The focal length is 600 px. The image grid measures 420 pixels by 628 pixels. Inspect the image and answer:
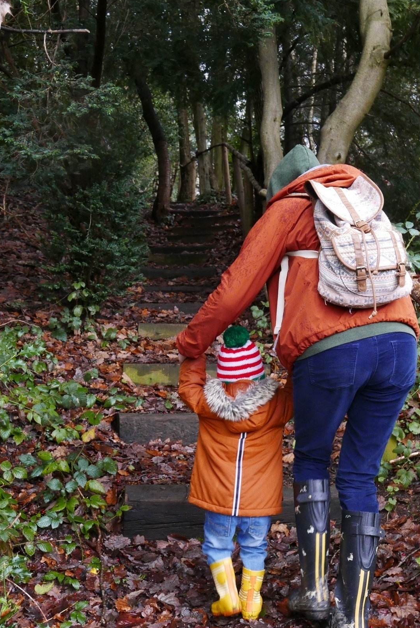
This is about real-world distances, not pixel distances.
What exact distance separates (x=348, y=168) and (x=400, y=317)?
659 millimetres

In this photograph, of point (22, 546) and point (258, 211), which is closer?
point (22, 546)

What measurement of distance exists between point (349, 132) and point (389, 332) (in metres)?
3.78

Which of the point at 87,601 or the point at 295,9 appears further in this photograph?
the point at 295,9

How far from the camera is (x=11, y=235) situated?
921cm

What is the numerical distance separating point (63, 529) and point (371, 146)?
20.5 feet

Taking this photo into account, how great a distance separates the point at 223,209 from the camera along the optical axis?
1386cm

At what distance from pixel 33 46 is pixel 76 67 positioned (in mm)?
1166

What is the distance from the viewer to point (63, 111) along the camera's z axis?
16.4 feet

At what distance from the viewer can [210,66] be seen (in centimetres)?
744

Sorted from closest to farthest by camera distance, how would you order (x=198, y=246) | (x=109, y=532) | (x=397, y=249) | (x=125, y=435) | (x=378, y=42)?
(x=397, y=249), (x=109, y=532), (x=125, y=435), (x=378, y=42), (x=198, y=246)

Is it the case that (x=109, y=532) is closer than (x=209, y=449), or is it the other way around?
(x=209, y=449)

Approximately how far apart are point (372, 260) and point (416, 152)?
5651 mm

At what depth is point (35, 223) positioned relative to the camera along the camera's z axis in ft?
33.2

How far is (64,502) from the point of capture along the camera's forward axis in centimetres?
331

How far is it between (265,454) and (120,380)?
98.3 inches

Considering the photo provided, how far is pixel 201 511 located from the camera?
3.46 meters

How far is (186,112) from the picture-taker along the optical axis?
15905mm

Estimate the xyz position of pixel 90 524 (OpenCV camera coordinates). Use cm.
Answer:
(-66, 116, 327)

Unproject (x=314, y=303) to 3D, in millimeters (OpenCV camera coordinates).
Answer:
(392, -39, 2250)

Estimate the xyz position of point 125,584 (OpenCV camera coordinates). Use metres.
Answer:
(-0.43, 1.38, 3.02)

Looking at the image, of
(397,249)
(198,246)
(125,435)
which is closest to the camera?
(397,249)

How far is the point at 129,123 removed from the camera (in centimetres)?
618
